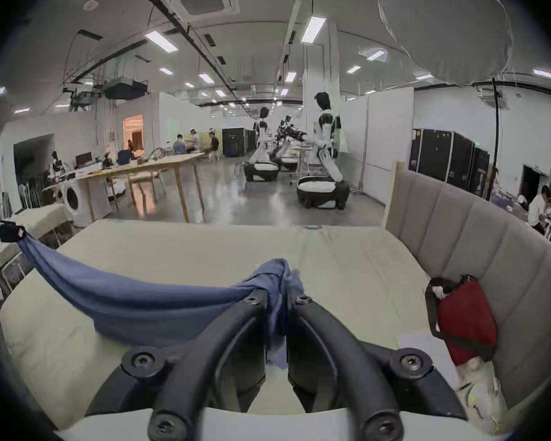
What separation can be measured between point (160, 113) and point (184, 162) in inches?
228.27

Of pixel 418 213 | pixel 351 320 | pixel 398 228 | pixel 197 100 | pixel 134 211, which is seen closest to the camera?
pixel 351 320

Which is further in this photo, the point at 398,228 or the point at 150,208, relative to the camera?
the point at 150,208

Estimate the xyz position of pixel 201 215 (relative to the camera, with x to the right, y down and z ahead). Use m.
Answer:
(-0.949, -0.065, 2.205)

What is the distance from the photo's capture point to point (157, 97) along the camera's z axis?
4618mm

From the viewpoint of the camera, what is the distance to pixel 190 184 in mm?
3705

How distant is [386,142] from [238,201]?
238.1 centimetres

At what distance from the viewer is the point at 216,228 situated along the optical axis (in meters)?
0.91

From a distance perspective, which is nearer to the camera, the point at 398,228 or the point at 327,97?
the point at 398,228

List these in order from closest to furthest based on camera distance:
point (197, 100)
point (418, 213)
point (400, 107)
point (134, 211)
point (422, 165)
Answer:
point (418, 213)
point (400, 107)
point (134, 211)
point (422, 165)
point (197, 100)

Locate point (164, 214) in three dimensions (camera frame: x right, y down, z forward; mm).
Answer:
(-1549, -72, 2214)

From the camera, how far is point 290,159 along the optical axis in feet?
14.74

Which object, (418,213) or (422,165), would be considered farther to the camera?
(422,165)

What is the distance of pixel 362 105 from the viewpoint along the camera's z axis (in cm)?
247.9

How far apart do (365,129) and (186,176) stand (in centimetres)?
452.9

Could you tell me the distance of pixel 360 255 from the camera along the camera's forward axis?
2.234ft

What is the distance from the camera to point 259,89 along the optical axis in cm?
687.8

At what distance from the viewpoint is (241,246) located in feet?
2.50

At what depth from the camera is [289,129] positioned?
1908 mm

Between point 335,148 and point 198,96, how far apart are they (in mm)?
7365

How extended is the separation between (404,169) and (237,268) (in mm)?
894

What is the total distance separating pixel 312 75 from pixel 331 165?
4.24 meters

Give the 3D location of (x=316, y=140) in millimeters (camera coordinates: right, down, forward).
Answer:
(478, -927, 1941)
